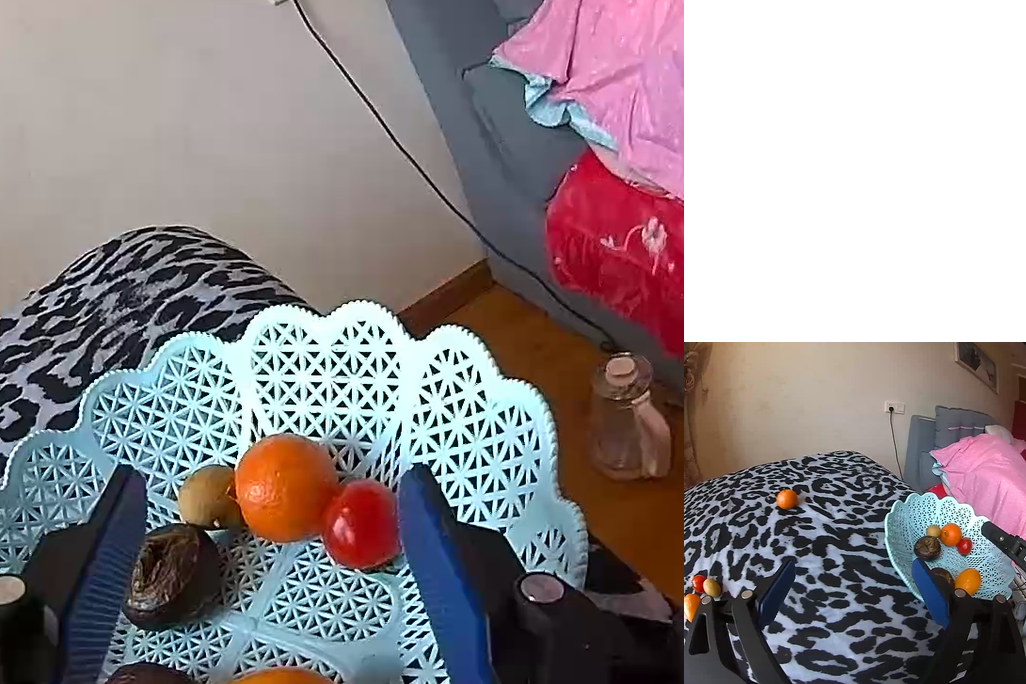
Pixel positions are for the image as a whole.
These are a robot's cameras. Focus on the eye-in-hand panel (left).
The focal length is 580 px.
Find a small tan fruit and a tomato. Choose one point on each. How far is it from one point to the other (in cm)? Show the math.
Small tan fruit: pixel (209, 496), depth ≈ 20.8 cm
Tomato: pixel (361, 524), depth ≈ 17.1 cm
Offset across the image ≈ 5.1 cm
Depth offset = 20.8 − 17.1 = 3.7 cm
Straight-line distance = √(offset across the image² + depth offset²) = √(5.1² + 3.7²) = 6.3 cm
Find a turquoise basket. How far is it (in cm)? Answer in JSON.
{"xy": [331, 367], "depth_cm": 22.1}
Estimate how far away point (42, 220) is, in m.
1.11
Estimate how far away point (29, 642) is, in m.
0.07
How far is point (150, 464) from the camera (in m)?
0.24
